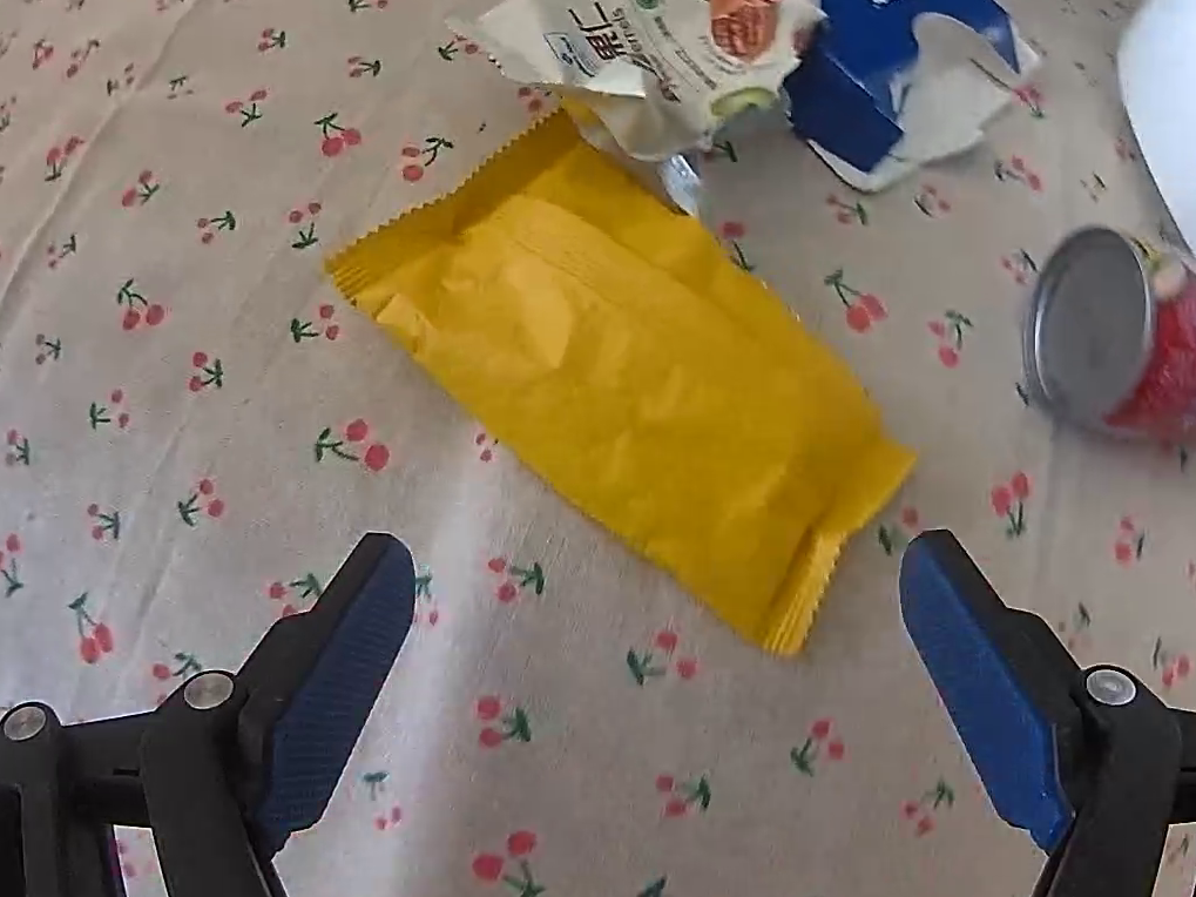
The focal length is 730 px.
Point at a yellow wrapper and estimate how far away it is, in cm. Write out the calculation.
Position in the image: (580, 315)
Edge pixels: (543, 477), (737, 268)
Apparent span = sqrt((737 - 543)**2 + (477 - 268)**2) = 285 px
Physical span ~ 5.9 cm
Depth = focal length * physical span / apparent span = 730 * 5.9 / 285 = 15.1 cm
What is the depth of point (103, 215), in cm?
16.6
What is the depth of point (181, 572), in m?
0.137
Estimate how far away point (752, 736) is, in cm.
13.5
